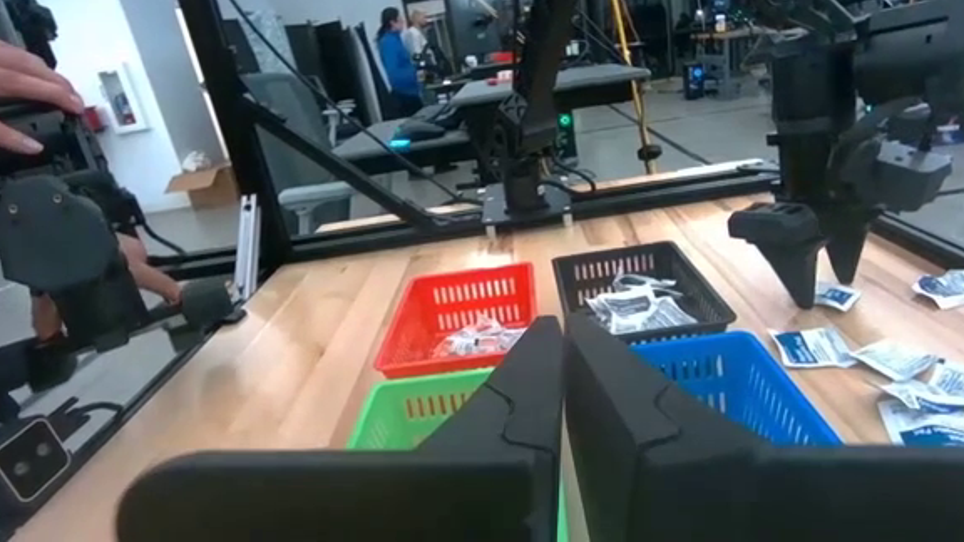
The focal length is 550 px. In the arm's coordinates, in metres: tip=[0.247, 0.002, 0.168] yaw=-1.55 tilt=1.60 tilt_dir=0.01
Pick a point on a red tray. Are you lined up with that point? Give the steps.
Red tray: at (447, 298)
Where the gripper would land if lowered vertically: below the image
Error right in the image ≈ -0.092 m
Error up in the image ≈ 0.351 m
Image right, in the arm's axes = (cos(yaw), sin(yaw)) = (cos(-1.55), sin(-1.55)) = (0.021, -1.000)
Image up, in the arm's axes = (-sin(yaw), cos(yaw)) = (1.000, 0.021)
Move = error right × image right + error up × image up = -0.092 × (0.021, -1.000) + 0.351 × (1.000, 0.021) = (0.349, 0.099) m
New position = tip + move = (0.247, 0.002) + (0.349, 0.099) = (0.596, 0.101) m
Length of the move = √(0.349² + 0.099²) = 0.363 m
Lined up (within 0.02 m)? 0.363 ≥ 0.02, so no
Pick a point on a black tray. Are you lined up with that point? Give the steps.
Black tray: at (586, 271)
Where the gripper would land if lowered vertically: below the image
Error right in the image ≈ 0.035 m
Error up in the image ≈ 0.357 m
Image right, in the arm's axes = (cos(yaw), sin(yaw)) = (cos(-1.55), sin(-1.55)) = (0.021, -1.000)
Image up, in the arm's axes = (-sin(yaw), cos(yaw)) = (1.000, 0.021)
Move = error right × image right + error up × image up = 0.035 × (0.021, -1.000) + 0.357 × (1.000, 0.021) = (0.358, -0.028) m
New position = tip + move = (0.247, 0.002) + (0.358, -0.028) = (0.605, -0.026) m
Length of the move = √(0.358² + (-0.028)²) = 0.359 m
Lined up (within 0.02 m)? 0.359 ≥ 0.02, so no
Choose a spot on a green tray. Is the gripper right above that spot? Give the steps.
Green tray: at (410, 405)
Where the gripper would land if lowered vertically: below the image
Error right in the image ≈ -0.096 m
Error up in the image ≈ 0.192 m
Image right, in the arm's axes = (cos(yaw), sin(yaw)) = (cos(-1.55), sin(-1.55)) = (0.021, -1.000)
Image up, in the arm's axes = (-sin(yaw), cos(yaw)) = (1.000, 0.021)
Move = error right × image right + error up × image up = -0.096 × (0.021, -1.000) + 0.192 × (1.000, 0.021) = (0.190, 0.100) m
New position = tip + move = (0.247, 0.002) + (0.190, 0.100) = (0.437, 0.102) m
Length of the move = √(0.190² + 0.100²) = 0.215 m
Lined up (within 0.02 m)? 0.215 ≥ 0.02, so no
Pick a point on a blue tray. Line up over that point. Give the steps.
Blue tray: at (723, 367)
Where the gripper would land if lowered vertically: below the image
Error right in the image ≈ 0.099 m
Error up in the image ≈ 0.192 m
Image right, in the arm's axes = (cos(yaw), sin(yaw)) = (cos(-1.55), sin(-1.55)) = (0.021, -1.000)
Image up, in the arm's axes = (-sin(yaw), cos(yaw)) = (1.000, 0.021)
Move = error right × image right + error up × image up = 0.099 × (0.021, -1.000) + 0.192 × (1.000, 0.021) = (0.194, -0.095) m
New position = tip + move = (0.247, 0.002) + (0.194, -0.095) = (0.441, -0.093) m
Length of the move = √(0.194² + (-0.095)²) = 0.216 m
Lined up already (within 0.02 m)? 0.216 ≥ 0.02, so no
